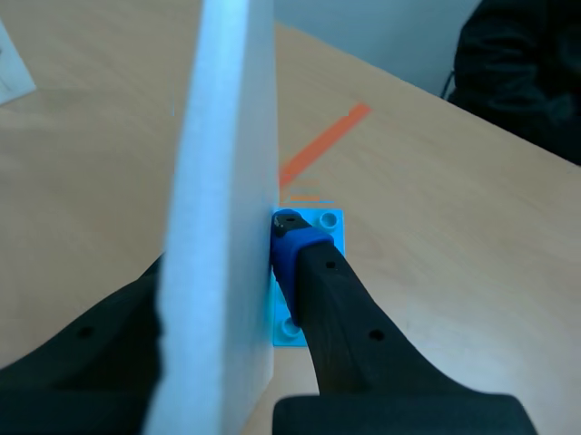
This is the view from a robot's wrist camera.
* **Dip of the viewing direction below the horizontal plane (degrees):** 53
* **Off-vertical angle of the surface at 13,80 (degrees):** 1
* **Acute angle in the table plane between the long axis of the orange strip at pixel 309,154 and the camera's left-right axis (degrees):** 52
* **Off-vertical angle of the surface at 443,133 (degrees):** 90
